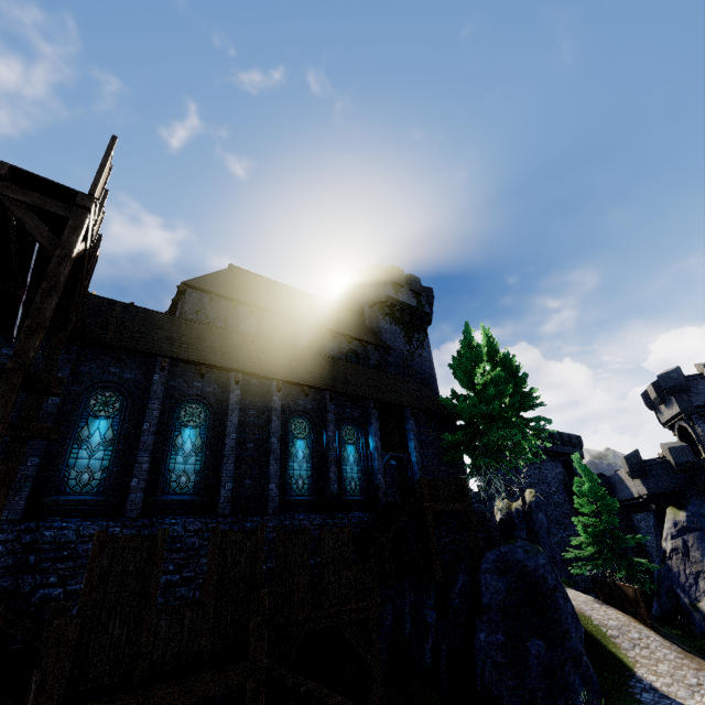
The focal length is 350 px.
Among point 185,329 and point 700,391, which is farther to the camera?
point 700,391

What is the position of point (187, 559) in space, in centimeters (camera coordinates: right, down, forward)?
(-549, 688, 1174)

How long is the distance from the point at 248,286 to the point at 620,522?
44.3 meters

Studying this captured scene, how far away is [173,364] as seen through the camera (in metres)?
14.8

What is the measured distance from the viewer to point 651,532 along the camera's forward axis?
3156 cm

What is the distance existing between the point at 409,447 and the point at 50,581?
1628cm

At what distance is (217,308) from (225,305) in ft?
1.85

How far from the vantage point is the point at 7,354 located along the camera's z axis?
11.7m

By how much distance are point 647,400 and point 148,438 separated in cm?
4148

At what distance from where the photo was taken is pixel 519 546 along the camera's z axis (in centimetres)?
1620

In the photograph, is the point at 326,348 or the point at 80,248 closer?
the point at 80,248

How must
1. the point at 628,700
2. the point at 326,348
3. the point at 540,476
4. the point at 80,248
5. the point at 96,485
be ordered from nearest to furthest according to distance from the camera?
the point at 80,248 → the point at 96,485 → the point at 628,700 → the point at 326,348 → the point at 540,476

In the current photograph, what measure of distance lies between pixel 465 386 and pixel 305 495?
11.7 metres

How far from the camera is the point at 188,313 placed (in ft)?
63.6

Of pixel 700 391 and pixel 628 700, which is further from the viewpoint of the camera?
pixel 700 391

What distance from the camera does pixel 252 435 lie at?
15.6 metres

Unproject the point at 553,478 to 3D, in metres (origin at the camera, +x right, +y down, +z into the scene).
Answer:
(24.40, 15.31, 42.78)

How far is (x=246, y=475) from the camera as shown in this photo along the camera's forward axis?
14.7 metres

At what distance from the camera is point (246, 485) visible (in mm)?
14523

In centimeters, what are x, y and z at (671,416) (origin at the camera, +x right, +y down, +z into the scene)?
(2771, 560, 3062)

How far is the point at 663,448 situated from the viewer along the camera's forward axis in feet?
92.3

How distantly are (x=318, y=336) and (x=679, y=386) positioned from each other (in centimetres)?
2942

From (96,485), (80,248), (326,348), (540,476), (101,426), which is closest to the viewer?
(80,248)
